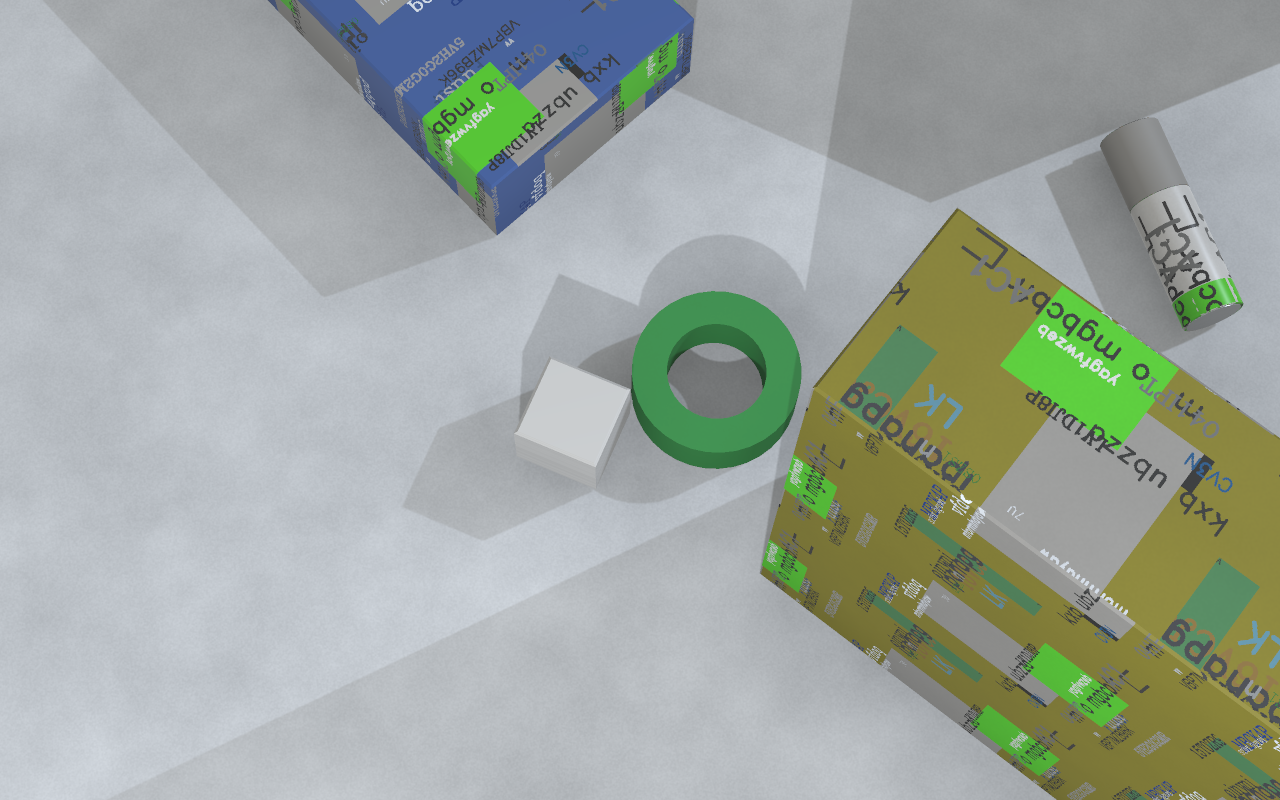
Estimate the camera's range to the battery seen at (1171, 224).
Approximately 751 millimeters.

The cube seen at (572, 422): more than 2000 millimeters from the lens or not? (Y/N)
N.

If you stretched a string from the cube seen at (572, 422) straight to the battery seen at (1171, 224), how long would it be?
Approximately 208 millimeters.

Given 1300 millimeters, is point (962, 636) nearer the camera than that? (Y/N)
Y.

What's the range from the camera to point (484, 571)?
Approximately 734 millimeters.

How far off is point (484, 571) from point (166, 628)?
Approximately 102 millimeters.

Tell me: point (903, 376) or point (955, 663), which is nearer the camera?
Point (903, 376).

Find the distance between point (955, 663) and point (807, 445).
Approximately 111 millimeters.

